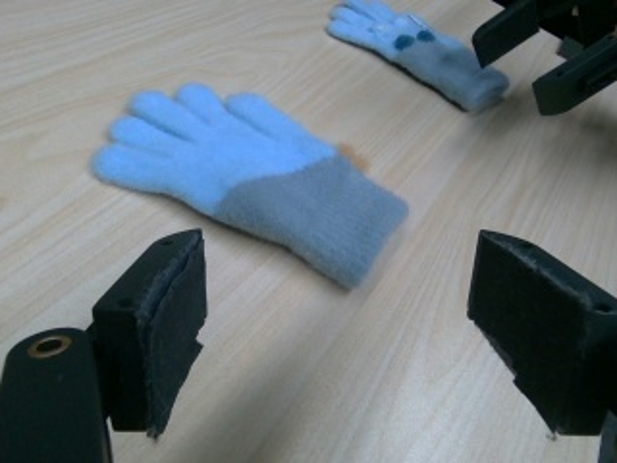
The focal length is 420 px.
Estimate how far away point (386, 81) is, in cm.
27.6
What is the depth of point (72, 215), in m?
0.161
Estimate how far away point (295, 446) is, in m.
0.134
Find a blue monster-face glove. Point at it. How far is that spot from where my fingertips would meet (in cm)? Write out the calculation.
Where the fingertips would meet: at (338, 259), depth ~ 11.4 cm
Blue monster-face glove: at (218, 153), depth ~ 18.6 cm
Ahead = object depth - fingertip depth = 18.6 - 11.4 = 7.2 cm
Right of the fingertips ~ -4.7 cm
Down from the fingertips ~ -4.2 cm
Distance = sqrt(ahead**2 + right**2 + down**2) = sqrt(7.2**2 + (-4.7)**2 + (-4.2)**2) = 9.6 cm
